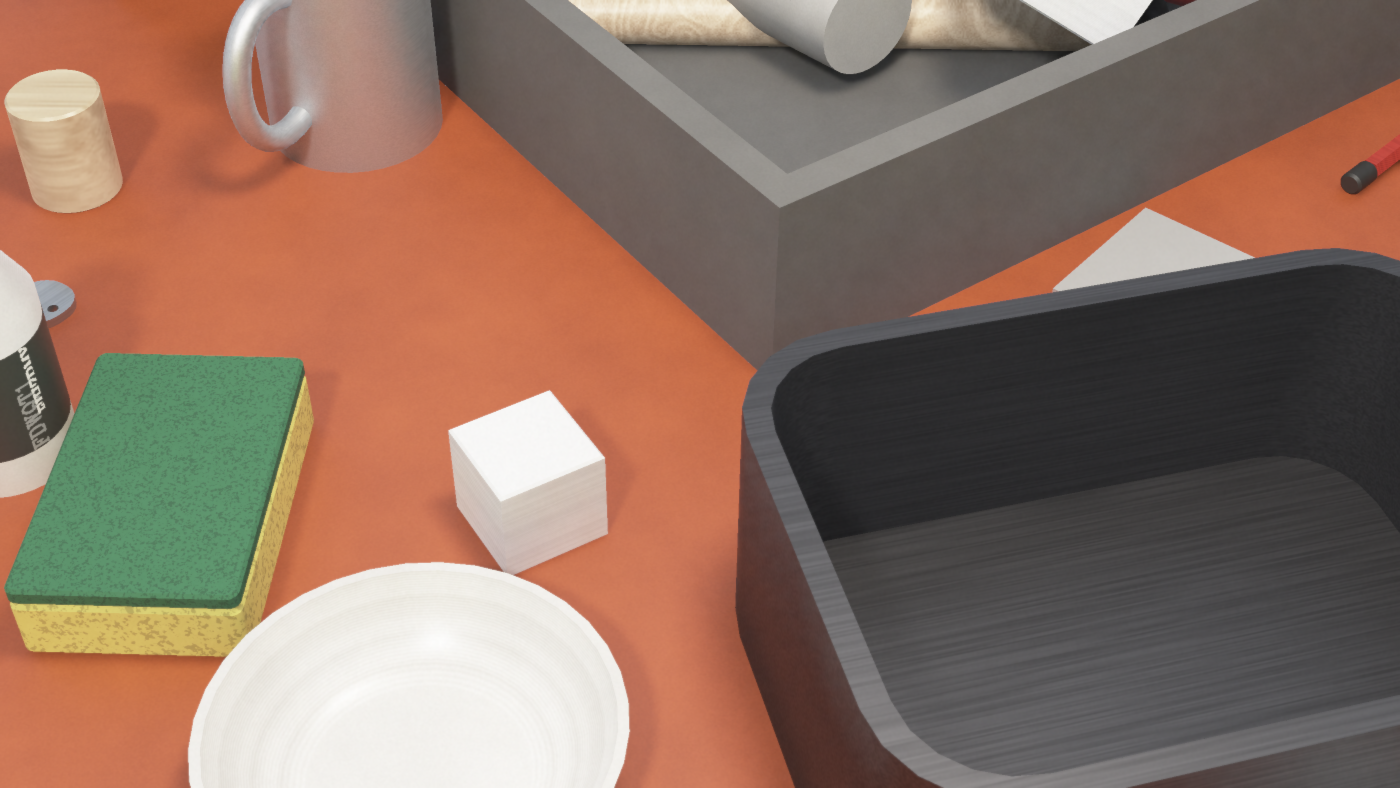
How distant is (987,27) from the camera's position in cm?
76.1

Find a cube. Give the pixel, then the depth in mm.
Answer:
(529, 482), 541 mm

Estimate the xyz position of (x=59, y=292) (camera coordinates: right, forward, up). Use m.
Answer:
(-0.230, 0.653, 0.036)

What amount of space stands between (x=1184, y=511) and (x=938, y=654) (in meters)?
0.102

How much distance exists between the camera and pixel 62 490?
0.546m

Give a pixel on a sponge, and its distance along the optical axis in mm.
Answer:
(164, 506), 542 mm

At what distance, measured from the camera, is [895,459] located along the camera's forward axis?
0.551 m

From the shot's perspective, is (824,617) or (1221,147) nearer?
(824,617)

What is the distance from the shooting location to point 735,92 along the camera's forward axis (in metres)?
0.753

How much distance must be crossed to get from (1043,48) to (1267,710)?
1.127ft

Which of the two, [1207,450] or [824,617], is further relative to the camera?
[1207,450]

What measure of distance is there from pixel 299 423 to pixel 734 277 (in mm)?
152

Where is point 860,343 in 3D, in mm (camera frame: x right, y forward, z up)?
(45, 515, 14)

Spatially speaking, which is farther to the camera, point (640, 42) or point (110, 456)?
point (640, 42)

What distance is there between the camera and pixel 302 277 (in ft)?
2.186

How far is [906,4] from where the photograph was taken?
74.0cm

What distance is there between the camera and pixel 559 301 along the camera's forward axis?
25.88 inches

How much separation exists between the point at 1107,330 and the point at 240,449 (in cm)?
26.5

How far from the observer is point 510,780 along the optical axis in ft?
1.641
